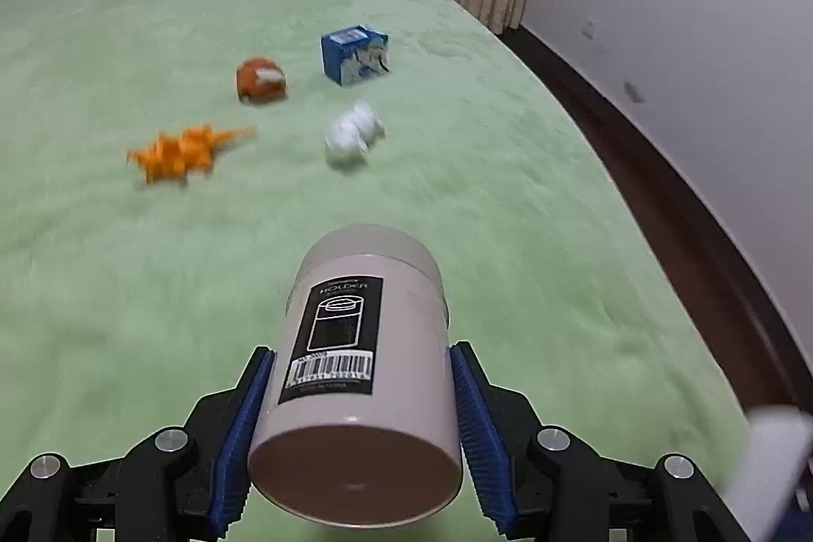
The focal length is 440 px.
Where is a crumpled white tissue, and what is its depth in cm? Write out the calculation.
Position in the image: (353, 133)
Opposite edges: (334, 120), (368, 153)
Span in pixels = sqrt((368 - 334)^2 + (153 - 120)^2) = 47 px
Physical span: about 4.3 cm
Distance = focal length * physical span / span in pixels = 440 * 4.3 / 47 = 40.3 cm
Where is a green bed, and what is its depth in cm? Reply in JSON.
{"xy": [2, 250], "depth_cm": 28.5}
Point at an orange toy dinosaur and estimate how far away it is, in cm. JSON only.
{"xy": [185, 151], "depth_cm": 35.8}
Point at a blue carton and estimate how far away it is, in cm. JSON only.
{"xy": [355, 55], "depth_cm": 49.3}
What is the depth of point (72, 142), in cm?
39.6
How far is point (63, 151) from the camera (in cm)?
38.5
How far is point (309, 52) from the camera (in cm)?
57.2
